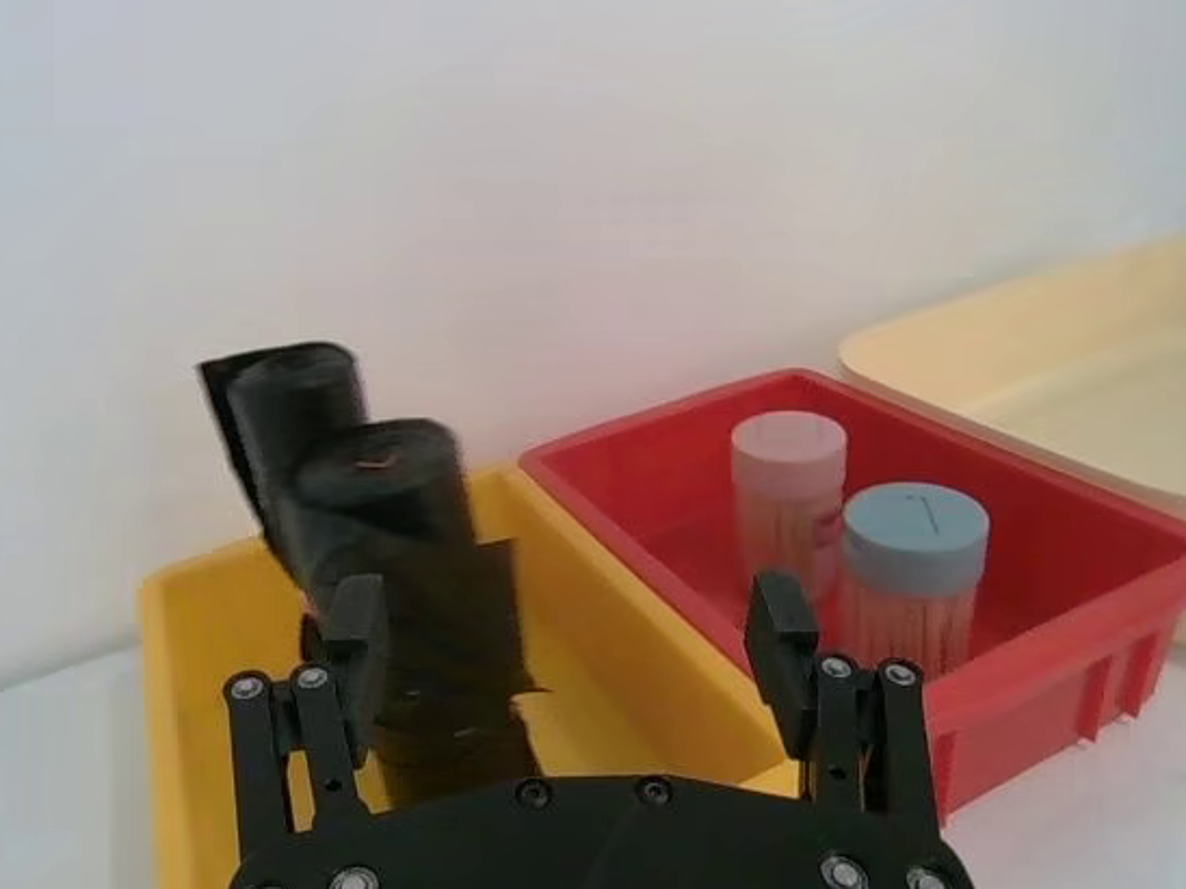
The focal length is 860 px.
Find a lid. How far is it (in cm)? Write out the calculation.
Position in the image: (888, 552)
Endpoints: (845, 539), (985, 539)
Span in the image = 985 - 845 = 140 px
Actual span ~ 4.8 cm
Distance = focal length * actual span / span in the image = 860 * 4.8 / 140 = 29.5 cm
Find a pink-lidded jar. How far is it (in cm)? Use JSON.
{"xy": [806, 481], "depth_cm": 37.4}
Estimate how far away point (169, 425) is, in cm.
40.9
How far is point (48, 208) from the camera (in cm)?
34.4
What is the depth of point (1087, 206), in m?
0.68
